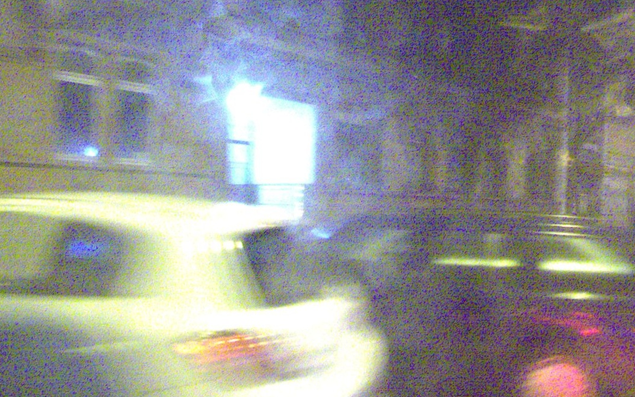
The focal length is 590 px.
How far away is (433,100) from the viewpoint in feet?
59.1

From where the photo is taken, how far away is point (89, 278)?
307 cm

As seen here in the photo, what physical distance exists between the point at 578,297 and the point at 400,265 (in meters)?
1.91

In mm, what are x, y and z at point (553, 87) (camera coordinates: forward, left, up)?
(23248, -9104, 4112)

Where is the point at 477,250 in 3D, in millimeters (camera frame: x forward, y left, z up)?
(4271, -1148, -365)

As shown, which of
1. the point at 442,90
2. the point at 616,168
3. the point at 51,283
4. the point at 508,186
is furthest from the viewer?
the point at 616,168

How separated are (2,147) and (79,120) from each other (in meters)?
6.63

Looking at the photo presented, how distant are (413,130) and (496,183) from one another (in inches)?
156

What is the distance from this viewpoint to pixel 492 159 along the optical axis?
21241 mm

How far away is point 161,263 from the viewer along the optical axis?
2528mm

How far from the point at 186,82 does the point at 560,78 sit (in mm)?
16779

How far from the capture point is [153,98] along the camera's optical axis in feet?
39.9

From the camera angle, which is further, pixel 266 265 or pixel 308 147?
pixel 308 147

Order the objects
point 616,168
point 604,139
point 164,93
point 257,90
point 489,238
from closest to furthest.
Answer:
point 489,238, point 164,93, point 257,90, point 616,168, point 604,139

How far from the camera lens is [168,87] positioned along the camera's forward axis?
1220cm

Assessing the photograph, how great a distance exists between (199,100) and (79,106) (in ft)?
18.6

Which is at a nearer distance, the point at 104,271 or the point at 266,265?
the point at 104,271

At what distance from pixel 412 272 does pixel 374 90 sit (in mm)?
12542

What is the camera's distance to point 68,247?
2980mm

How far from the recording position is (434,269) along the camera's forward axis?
521 cm

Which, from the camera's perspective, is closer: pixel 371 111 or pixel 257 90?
pixel 257 90

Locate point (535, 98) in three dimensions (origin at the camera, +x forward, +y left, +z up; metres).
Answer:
(22.20, -8.05, 3.54)

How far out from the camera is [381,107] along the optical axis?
1668 cm
